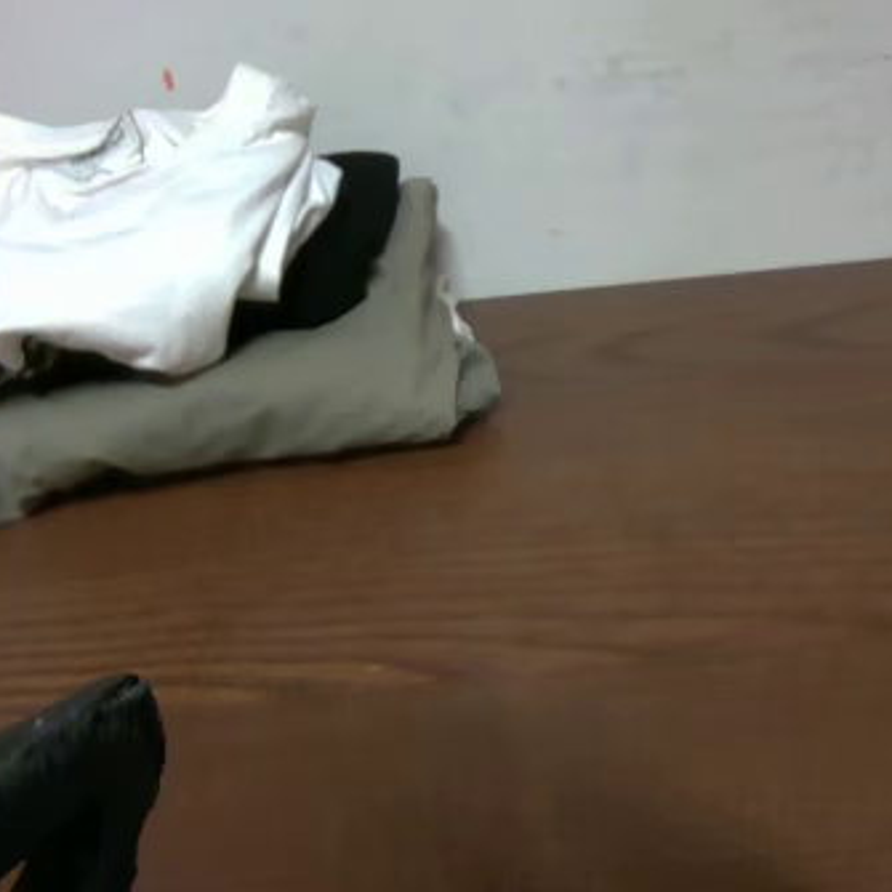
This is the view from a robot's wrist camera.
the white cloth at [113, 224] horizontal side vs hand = left
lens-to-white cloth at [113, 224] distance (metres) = 0.394
